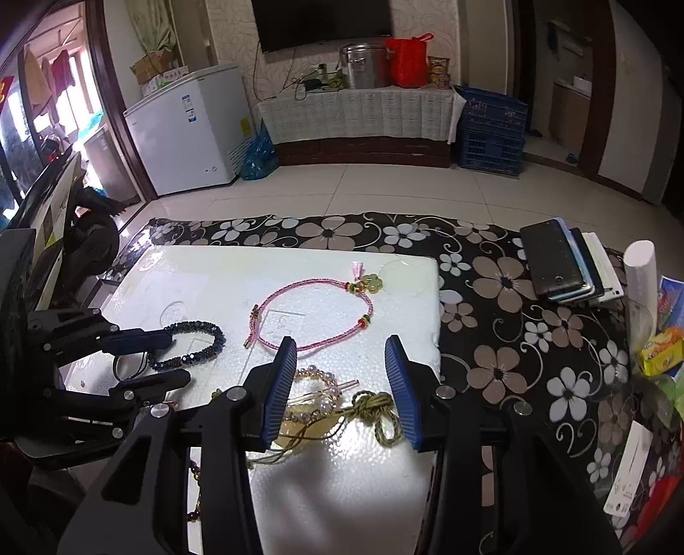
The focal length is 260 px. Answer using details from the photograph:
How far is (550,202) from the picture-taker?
1.12m

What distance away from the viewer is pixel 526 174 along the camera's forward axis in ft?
4.39

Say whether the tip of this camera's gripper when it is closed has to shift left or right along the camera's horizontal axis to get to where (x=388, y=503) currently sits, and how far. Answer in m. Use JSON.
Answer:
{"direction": "right", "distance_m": 0.024}

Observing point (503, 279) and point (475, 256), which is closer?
point (503, 279)

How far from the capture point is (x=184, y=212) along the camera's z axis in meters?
1.46

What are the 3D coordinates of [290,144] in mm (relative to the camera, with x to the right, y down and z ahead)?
(-309, -869, 1509)

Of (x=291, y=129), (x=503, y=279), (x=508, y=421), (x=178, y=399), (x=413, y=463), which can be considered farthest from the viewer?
(x=291, y=129)

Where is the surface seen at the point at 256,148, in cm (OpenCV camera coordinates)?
(-56.6, -91.5, 160.3)

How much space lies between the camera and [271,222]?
0.43 metres

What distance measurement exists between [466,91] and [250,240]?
4.707ft

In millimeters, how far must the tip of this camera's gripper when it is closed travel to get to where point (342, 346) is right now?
33

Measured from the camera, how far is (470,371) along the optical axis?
224 mm

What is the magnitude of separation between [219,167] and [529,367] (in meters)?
1.79

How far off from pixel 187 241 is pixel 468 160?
1.54m

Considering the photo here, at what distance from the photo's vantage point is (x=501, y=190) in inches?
47.68

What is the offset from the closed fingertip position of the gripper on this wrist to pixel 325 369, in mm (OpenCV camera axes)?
(-9, 17, 23)

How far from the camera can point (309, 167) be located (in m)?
1.57

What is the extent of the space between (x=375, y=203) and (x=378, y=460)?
1189mm

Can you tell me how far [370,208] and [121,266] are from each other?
1.02 metres

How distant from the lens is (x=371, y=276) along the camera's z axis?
195 mm

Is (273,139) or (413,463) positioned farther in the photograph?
(273,139)

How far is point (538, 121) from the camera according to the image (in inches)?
74.12

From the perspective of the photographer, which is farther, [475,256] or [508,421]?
[475,256]

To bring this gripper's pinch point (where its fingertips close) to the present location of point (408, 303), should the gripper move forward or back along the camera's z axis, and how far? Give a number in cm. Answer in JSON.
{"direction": "forward", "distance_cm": 4.9}

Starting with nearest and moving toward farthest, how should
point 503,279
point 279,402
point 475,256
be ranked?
point 279,402, point 503,279, point 475,256

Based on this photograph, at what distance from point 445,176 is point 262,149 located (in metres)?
1.20

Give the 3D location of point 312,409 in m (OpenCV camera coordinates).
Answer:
(-0.014, 0.069, 0.129)
